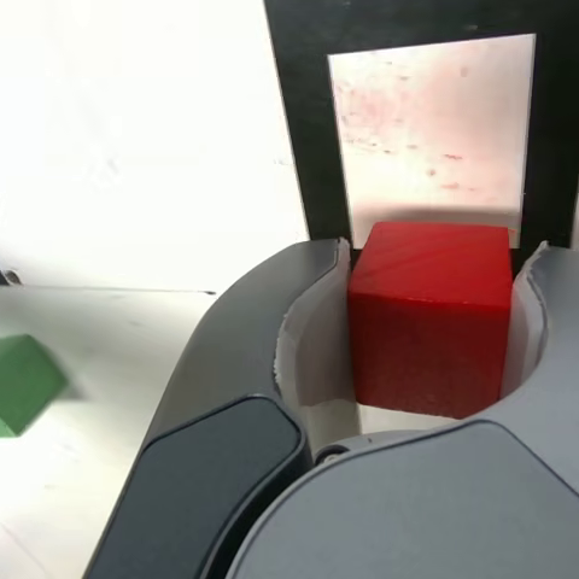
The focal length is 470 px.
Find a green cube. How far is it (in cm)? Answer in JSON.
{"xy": [10, 384], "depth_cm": 25.0}
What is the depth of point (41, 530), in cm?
42.8
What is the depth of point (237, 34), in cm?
15.0
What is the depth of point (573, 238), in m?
0.165
